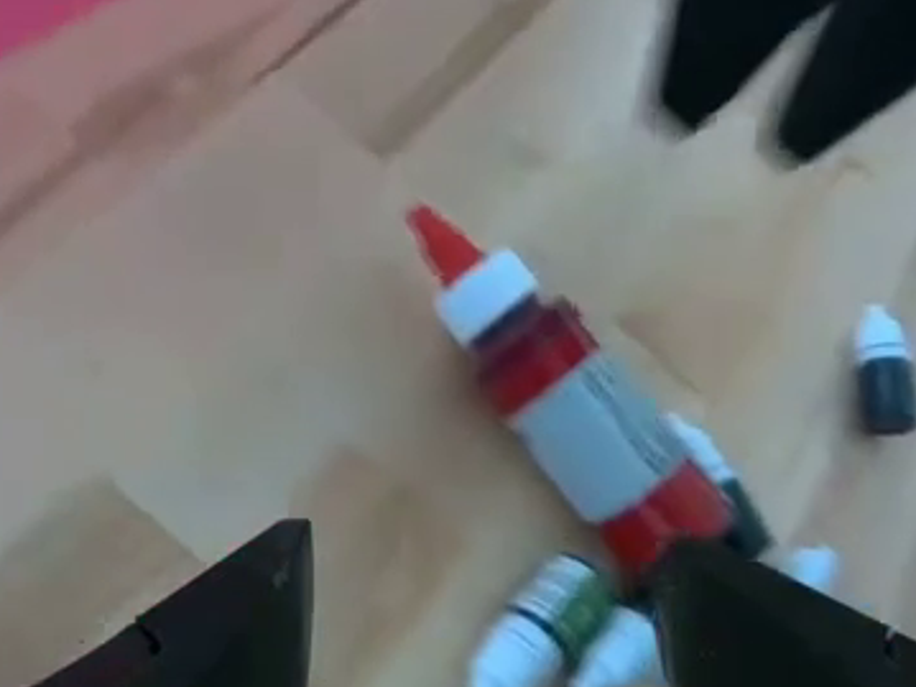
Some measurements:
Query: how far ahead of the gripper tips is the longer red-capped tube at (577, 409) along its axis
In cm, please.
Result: 10.5 cm
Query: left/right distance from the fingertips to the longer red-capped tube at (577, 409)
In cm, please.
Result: right: 3.1 cm
